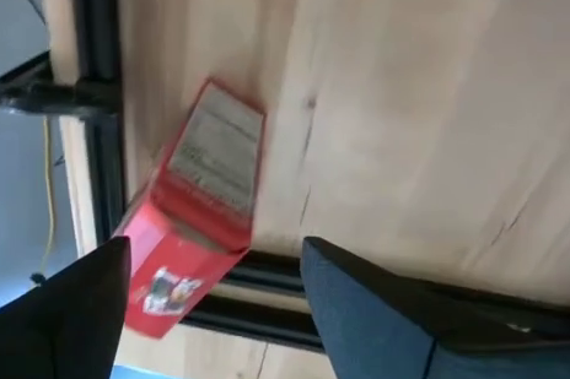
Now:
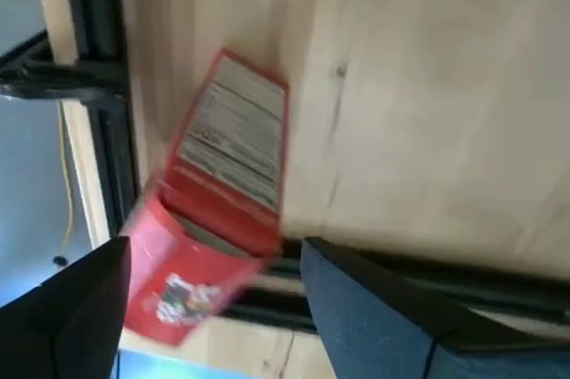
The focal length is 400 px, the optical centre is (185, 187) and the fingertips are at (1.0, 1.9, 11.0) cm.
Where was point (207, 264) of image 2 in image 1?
[191, 258]
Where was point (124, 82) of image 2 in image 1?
[119, 103]
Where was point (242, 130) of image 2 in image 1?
[223, 148]
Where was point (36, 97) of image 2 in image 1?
[38, 112]
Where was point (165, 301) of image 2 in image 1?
[152, 293]
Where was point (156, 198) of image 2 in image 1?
[149, 199]
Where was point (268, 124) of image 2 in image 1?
[246, 145]
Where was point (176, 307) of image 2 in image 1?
[161, 298]
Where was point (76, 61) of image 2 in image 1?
[77, 82]
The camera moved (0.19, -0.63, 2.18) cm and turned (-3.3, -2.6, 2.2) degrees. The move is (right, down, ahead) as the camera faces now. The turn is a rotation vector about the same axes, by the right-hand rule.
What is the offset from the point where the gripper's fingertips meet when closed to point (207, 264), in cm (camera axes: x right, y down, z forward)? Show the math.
Match in image 1: (191, 258)
Lens distortion: small
With the camera's turn undone = (191, 258) rotated by (3.3, 2.6, -2.2) degrees = (211, 234)
Disparity in y = 234 - 264 = -30 px
Pixels from centre = 234 - 187 = 47 px
Depth = (focal length * move down - pixels from centre * move ahead) / disparity = (400 * (-0.63) - 47 * 2.18) / (-30) = (-252 - 102.46) / (-30) = -354.46 / (-30) = 11.8 cm
Right of the camera = (x - centre x) * depth / focal length = (207 - 185) * 11.8 / 400 = 0.6 cm
Down from the camera = (y - centre y) * depth / focal length = (264 - 187) * 11.8 / 400 = 2.3 cm
Offset = (right, down, depth) - fingertips = (0.6, 2.3, 11.8) - (1.0, 1.9, 11.0) = (-0.4, 0.4, 0.8) cm
Between the fingers? maybe
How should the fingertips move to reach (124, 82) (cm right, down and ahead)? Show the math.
Match in image 1: (119, 103)
Lens distortion: small
With the camera's turn undone = (119, 103) rotated by (3.3, 2.6, -2.2) degrees = (133, 82)
Disparity in x = 133 - 124 = 9 px, too small to triangulate
Depth by eye ≈ 21.0 cm
Right of the camera = (x - centre x) * depth / focal length = (124 - 185) * 21.0 / 400 = -3.2 cm
Down from the camera = (y - centre y) * depth / focal length = (82 - 187) * 21.0 / 400 = -5.5 cm
Offset = (right, down, depth) - fingertips = (-3.2, -5.5, 21.0) - (1.0, 1.9, 11.0) = (-4.2, -7.4, 10.0) cm
Between the fingers? no
